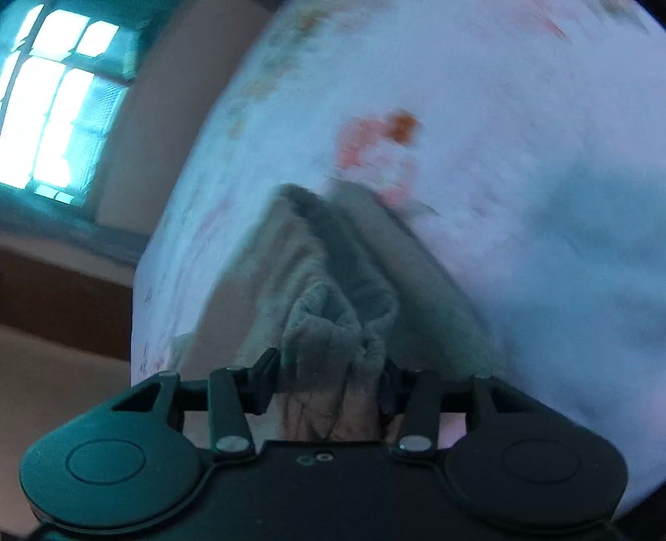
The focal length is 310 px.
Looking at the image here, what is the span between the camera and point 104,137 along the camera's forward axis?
131.4 cm

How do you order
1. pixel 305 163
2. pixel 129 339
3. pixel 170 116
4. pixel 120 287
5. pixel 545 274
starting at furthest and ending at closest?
pixel 129 339, pixel 120 287, pixel 170 116, pixel 305 163, pixel 545 274

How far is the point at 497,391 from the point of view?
7.9 centimetres

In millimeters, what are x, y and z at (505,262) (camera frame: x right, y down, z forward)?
(89, -11, 138)

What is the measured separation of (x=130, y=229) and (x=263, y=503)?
79.57 inches

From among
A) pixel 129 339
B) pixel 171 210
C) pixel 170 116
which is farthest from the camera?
pixel 129 339

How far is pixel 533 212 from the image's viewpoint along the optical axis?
5.12 inches

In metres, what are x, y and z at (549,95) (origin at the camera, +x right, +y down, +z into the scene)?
(0.133, -0.114, 0.125)

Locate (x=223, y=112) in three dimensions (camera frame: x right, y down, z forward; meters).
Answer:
(-0.332, -0.540, 0.822)

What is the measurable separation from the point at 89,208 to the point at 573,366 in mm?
2083

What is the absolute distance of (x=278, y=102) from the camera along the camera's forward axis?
44.8cm

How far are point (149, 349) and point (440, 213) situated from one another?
0.891m

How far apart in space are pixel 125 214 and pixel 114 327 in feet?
3.112

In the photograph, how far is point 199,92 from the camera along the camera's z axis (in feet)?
4.225

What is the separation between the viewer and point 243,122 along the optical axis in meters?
0.579

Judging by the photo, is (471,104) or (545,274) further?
(471,104)

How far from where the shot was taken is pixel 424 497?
43 millimetres

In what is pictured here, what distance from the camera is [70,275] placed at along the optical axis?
1556 millimetres

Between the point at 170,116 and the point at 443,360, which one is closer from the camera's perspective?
the point at 443,360

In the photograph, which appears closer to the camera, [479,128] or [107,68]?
[479,128]

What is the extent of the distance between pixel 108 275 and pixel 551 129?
224.2 centimetres

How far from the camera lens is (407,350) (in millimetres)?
144

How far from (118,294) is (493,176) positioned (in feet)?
7.498
